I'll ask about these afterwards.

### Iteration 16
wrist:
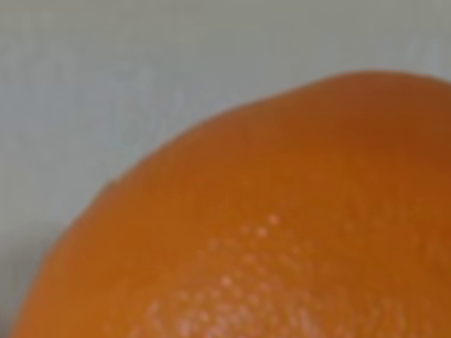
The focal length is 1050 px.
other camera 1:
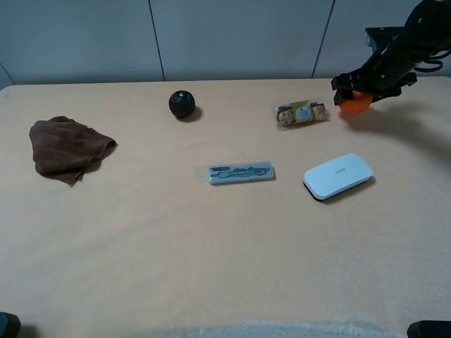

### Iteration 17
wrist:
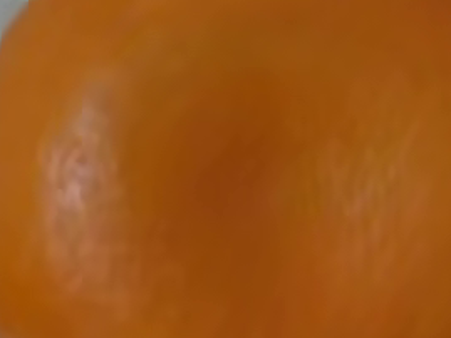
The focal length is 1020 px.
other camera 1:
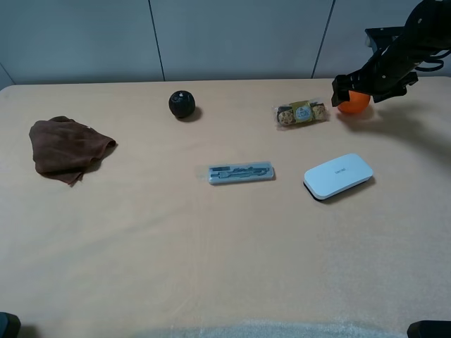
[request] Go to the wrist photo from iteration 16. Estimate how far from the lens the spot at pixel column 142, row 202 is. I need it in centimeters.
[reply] approximately 9.0 cm
